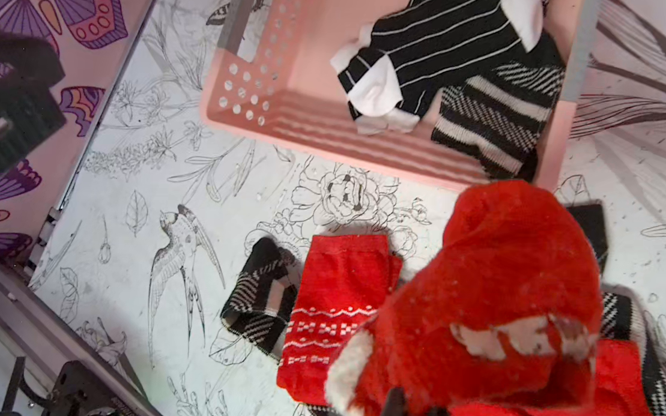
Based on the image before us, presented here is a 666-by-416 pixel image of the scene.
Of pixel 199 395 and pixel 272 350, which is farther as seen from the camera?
pixel 199 395

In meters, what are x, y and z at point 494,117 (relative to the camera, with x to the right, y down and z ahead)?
(0.129, -0.067, 0.300)

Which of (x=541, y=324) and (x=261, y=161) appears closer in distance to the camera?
(x=541, y=324)

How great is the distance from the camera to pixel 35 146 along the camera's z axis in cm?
15.4

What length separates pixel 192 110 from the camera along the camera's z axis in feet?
1.626

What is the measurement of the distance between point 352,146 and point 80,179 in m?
0.378

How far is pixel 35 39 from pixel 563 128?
0.255m

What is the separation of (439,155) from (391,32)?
11.5 centimetres

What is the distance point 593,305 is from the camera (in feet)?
0.301

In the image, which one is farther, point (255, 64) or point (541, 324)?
point (255, 64)

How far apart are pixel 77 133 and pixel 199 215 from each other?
29.6cm

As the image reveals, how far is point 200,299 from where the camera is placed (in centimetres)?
45.0

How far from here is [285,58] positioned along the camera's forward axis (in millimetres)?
421

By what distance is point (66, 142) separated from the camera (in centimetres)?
64.0

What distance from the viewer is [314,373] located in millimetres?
308

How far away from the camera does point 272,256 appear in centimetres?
40.3

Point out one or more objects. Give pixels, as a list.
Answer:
- fuzzy red sock (506, 275)

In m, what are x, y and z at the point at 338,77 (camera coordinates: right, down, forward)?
(0.008, -0.115, 0.379)
